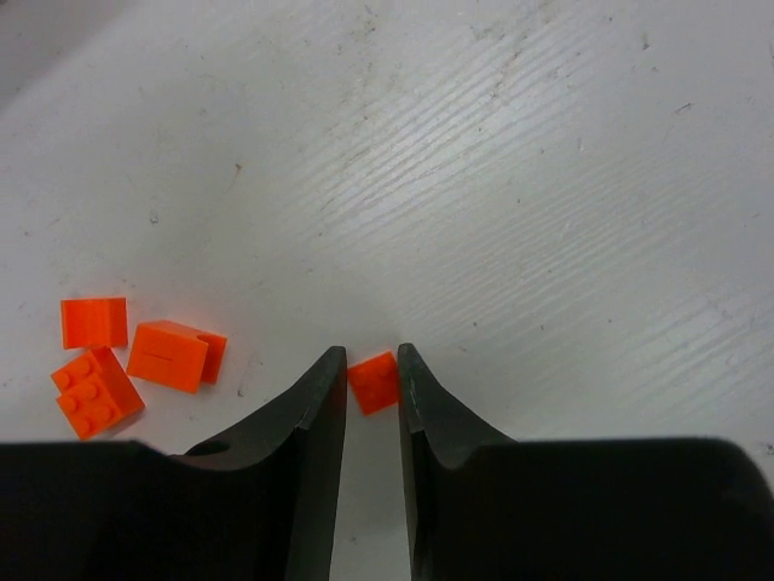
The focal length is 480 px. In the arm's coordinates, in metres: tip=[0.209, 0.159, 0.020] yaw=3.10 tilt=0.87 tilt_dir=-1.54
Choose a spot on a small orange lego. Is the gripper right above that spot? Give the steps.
Small orange lego: pixel (371, 378)
Where the gripper would land: (374, 353)
Offset right in the image ≈ -0.001 m
Offset up in the image ≈ -0.008 m
Image right, in the arm's axes = (cos(yaw), sin(yaw)) = (cos(3.10), sin(3.10)) = (-0.999, 0.042)
Image up, in the arm's axes = (-sin(yaw), cos(yaw)) = (-0.042, -0.999)
Move = offset right · image right + offset up · image up = -0.001 · (-0.999, 0.042) + (-0.008) · (-0.042, -0.999) = (0.001, 0.008) m
New position = tip + move = (0.209, 0.159) + (0.001, 0.008) = (0.210, 0.167) m
Length of the move = √(0.001² + 0.008²) = 0.008 m
Lined up (within 0.02 m)? 0.008 < 0.02, so yes
